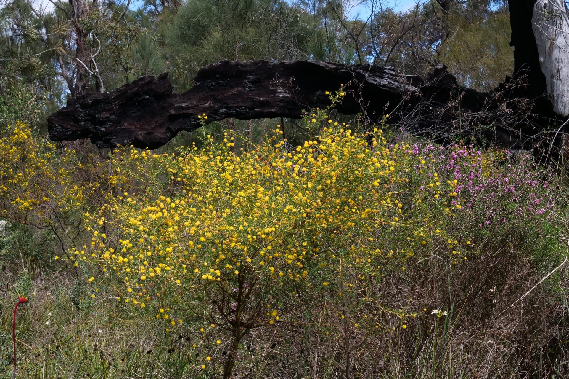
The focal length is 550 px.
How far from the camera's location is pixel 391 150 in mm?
3922

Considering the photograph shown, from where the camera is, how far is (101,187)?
6660mm

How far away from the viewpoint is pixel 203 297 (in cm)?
241

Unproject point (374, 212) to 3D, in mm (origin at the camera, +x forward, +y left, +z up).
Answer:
(2599, -423, -106)

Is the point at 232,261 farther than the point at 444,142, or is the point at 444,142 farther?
the point at 444,142

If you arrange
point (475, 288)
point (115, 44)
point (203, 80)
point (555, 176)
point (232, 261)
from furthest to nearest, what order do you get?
point (115, 44) > point (203, 80) > point (555, 176) > point (475, 288) > point (232, 261)

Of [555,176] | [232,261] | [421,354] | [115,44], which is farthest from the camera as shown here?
[115,44]

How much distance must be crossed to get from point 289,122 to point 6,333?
24.5 feet

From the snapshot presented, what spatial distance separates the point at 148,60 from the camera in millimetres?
11588

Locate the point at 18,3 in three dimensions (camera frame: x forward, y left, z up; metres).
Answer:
(10.76, 5.33, 3.73)

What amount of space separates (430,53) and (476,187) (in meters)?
7.92

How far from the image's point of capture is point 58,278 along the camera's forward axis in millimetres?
5032

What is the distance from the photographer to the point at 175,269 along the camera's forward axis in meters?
2.26

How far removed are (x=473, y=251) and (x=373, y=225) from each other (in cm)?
71

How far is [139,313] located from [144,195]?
1.11 metres

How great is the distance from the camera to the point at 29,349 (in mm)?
3415

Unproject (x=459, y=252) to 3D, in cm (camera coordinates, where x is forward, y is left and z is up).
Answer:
(320, -100, -36)

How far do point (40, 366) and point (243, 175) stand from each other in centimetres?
157

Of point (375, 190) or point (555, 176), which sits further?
point (555, 176)

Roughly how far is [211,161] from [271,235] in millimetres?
1040

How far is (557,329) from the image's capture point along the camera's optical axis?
3.04 metres

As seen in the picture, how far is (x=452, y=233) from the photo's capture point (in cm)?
353
